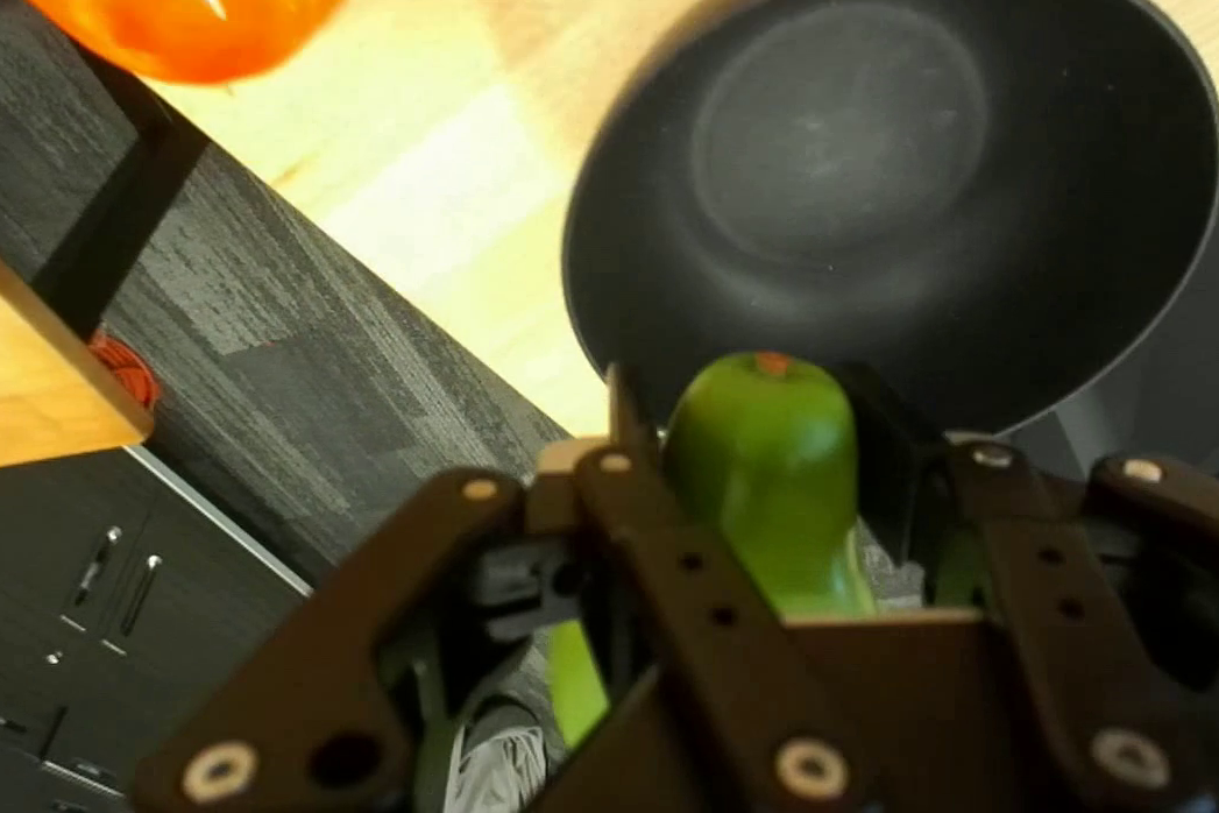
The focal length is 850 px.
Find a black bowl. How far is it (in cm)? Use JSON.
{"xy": [901, 176], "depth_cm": 28.3}
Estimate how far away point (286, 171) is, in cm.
29.1
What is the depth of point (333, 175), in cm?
29.1
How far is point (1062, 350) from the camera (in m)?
0.26
